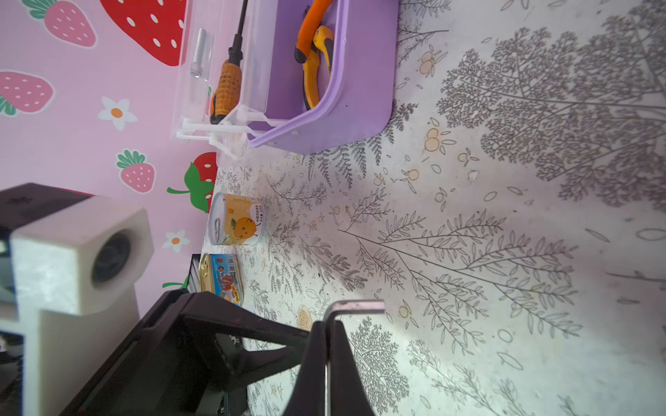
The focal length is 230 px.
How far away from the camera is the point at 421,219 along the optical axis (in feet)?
0.56

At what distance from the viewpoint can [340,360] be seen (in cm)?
7.1

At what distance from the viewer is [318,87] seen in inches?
11.16

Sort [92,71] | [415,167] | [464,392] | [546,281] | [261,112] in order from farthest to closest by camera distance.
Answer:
[92,71] > [261,112] > [415,167] > [464,392] > [546,281]

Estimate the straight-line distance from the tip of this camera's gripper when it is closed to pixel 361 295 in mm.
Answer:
118

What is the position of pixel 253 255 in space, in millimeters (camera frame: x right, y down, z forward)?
(-124, 81, 382)

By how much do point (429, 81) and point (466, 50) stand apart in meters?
0.03

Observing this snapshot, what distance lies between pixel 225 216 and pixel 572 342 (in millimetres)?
339

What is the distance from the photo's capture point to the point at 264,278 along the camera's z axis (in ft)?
1.13

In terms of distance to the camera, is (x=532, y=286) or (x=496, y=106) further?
(x=496, y=106)

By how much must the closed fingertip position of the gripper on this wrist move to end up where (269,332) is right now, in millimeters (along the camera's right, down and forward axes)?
(-32, 18, 36)

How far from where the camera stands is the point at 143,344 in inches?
4.57

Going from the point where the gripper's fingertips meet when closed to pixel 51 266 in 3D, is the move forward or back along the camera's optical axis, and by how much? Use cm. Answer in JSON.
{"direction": "back", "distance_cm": 2.2}

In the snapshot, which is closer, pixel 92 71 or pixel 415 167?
pixel 415 167

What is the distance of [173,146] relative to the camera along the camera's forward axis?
586 mm

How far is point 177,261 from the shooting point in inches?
26.01

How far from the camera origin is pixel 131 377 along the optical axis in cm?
10.2

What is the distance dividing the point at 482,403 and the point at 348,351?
11.7cm

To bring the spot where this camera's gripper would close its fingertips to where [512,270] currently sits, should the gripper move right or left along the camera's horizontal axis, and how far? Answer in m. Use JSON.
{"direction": "right", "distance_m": 0.103}

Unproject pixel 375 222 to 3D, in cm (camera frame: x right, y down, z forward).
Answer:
(4.0, 1.6, 20.4)

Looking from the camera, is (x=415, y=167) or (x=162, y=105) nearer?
(x=415, y=167)

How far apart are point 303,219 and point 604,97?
0.812 ft

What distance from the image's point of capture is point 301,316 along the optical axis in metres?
0.27

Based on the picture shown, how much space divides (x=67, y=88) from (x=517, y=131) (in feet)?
2.36

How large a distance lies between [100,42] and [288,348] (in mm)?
664

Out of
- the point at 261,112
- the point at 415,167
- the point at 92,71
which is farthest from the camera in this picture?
the point at 92,71

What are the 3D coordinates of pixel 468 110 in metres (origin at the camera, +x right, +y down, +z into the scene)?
(0.093, -0.057, 0.156)
